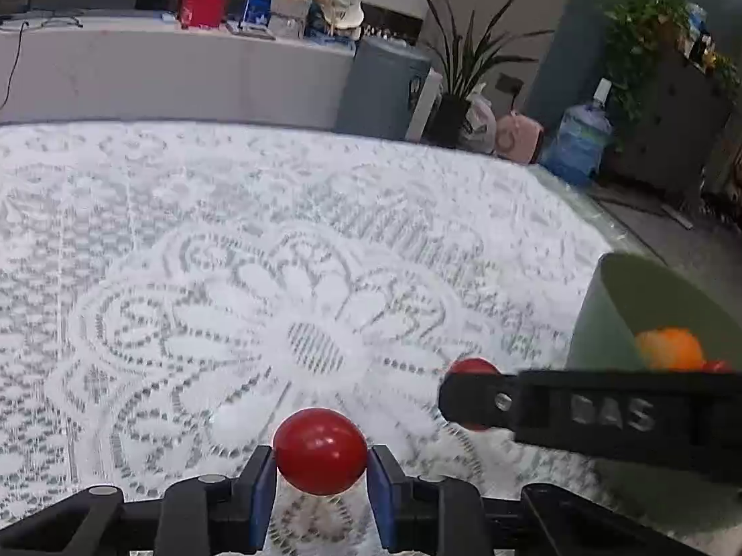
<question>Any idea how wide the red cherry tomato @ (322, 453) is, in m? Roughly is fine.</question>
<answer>0.03 m.</answer>
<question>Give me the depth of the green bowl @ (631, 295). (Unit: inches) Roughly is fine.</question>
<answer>12 in.</answer>
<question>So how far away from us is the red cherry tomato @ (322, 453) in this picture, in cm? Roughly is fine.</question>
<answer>15 cm.</answer>
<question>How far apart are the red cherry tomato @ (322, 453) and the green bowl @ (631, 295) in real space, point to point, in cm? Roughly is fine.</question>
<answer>27 cm.</answer>
